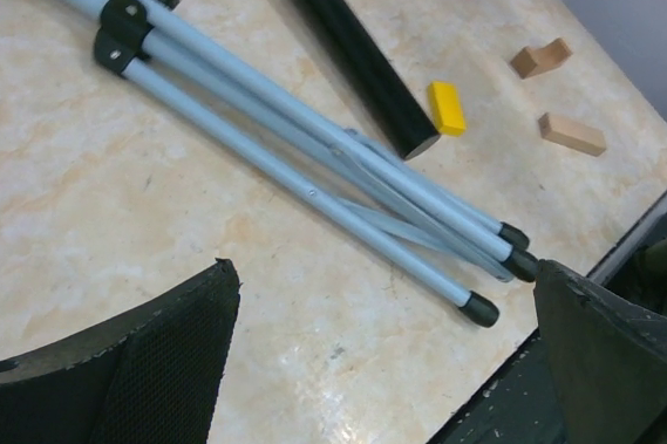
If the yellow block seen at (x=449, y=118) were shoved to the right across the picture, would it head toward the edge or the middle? The edge.
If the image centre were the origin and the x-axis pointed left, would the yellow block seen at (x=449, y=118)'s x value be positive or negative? Negative.
